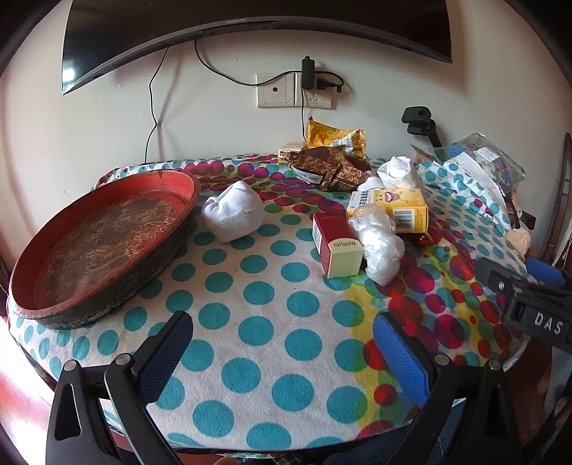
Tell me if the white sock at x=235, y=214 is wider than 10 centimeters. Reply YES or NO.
NO
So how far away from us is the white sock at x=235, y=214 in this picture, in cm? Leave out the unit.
20.5
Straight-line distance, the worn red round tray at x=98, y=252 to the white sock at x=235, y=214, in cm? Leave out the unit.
19.4
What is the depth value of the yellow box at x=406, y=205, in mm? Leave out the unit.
189
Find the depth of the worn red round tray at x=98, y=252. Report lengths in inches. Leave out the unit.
8.2
